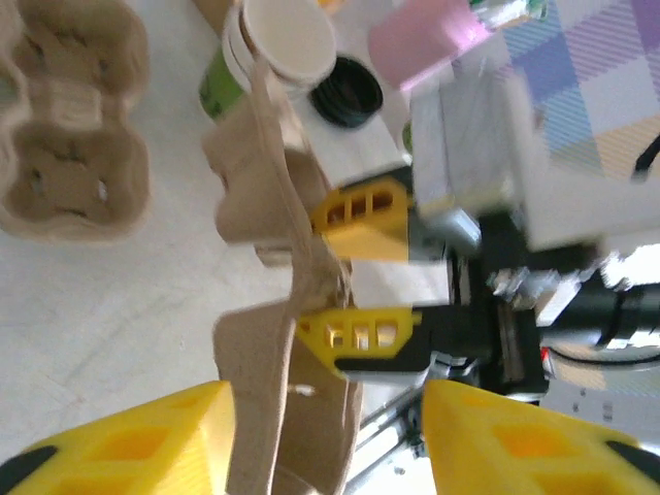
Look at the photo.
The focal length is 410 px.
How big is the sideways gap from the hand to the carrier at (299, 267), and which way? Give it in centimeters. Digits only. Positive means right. -1.0
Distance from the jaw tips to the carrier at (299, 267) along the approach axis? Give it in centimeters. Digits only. 7.6
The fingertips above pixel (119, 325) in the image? no
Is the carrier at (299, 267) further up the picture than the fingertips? yes
